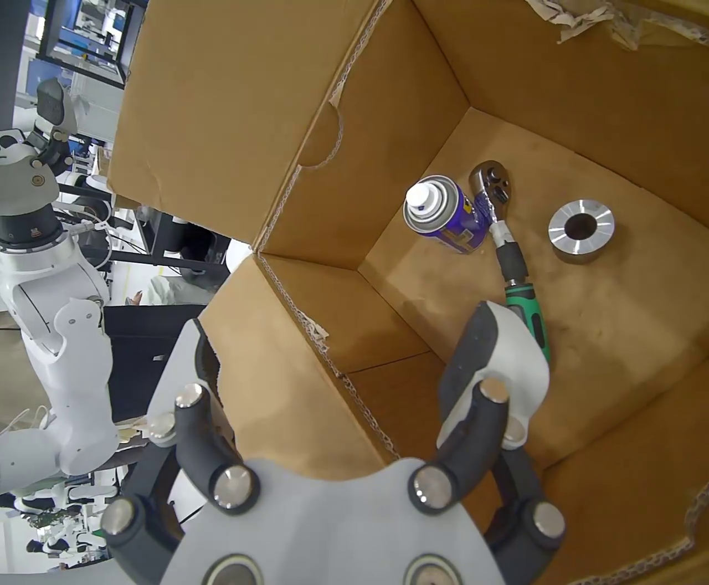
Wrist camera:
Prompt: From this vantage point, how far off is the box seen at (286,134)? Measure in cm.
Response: 20.6 cm

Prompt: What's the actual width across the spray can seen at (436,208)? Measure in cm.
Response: 4.0 cm

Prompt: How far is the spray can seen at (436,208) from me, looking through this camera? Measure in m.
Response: 0.195 m

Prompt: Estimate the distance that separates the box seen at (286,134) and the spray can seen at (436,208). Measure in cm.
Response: 13.0 cm

